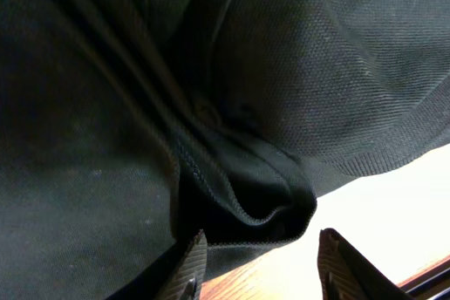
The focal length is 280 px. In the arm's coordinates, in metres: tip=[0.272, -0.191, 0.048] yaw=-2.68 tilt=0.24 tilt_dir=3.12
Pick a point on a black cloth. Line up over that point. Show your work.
Black cloth: at (194, 104)
Where the gripper would land: (247, 192)
Gap right in the picture ≈ -0.017 m
Gap up in the picture ≈ 0.040 m
Picture right, in the arm's axes = (cos(yaw), sin(yaw)) = (cos(-2.68), sin(-2.68)) = (-0.895, -0.445)
Picture up, in the arm's axes = (-sin(yaw), cos(yaw)) = (0.445, -0.895)
Move = gap right * picture right + gap up * picture up = -0.017 * (-0.895, -0.445) + 0.040 * (0.445, -0.895) = (0.033, -0.028) m
Target = tip + move = (0.272, -0.191) + (0.033, -0.028) = (0.305, -0.219) m
Length of the move = sqrt(0.033^2 + (-0.028)^2) = 0.043 m
Lined up to begin with (within 0.02 m)? 0.043 >= 0.02, so no
